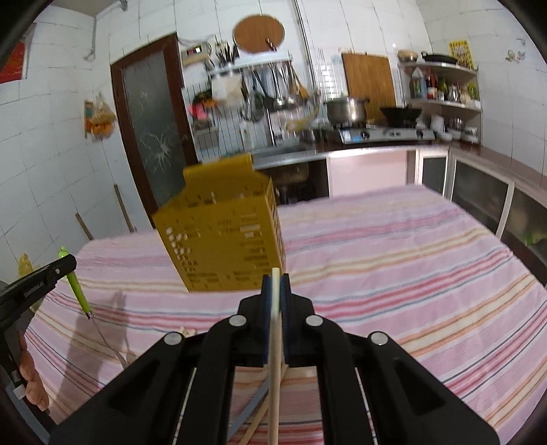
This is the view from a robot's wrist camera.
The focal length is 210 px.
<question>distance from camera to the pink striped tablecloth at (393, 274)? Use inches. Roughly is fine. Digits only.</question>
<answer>10</answer>
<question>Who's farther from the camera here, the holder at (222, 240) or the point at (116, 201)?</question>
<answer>point at (116, 201)</answer>
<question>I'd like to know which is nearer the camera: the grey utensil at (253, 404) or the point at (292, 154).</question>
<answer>grey utensil at (253, 404)</answer>
